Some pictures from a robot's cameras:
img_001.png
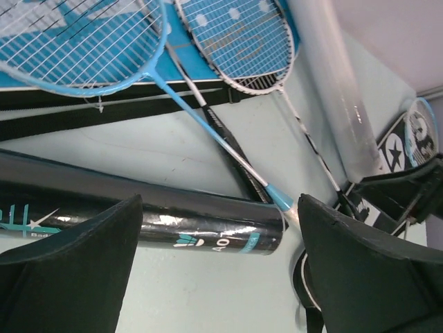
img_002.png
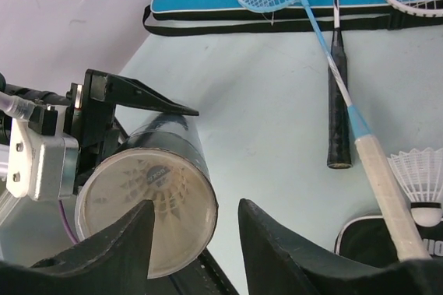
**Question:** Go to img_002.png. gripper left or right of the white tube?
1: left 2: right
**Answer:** 2

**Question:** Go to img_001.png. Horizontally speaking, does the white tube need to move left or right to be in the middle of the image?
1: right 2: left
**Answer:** 2

